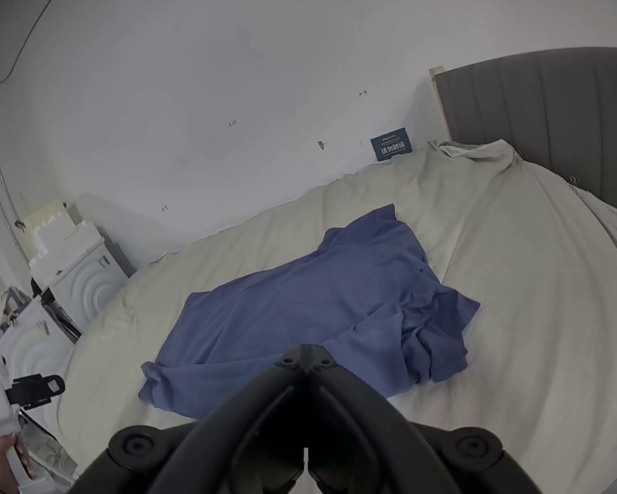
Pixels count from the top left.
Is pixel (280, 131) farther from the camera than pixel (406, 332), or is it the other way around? pixel (280, 131)
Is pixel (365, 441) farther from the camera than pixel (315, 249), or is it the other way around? pixel (315, 249)
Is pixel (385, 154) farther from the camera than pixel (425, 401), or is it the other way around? pixel (385, 154)
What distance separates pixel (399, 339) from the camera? 11.0 inches
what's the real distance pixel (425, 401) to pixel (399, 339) 3.4 inches
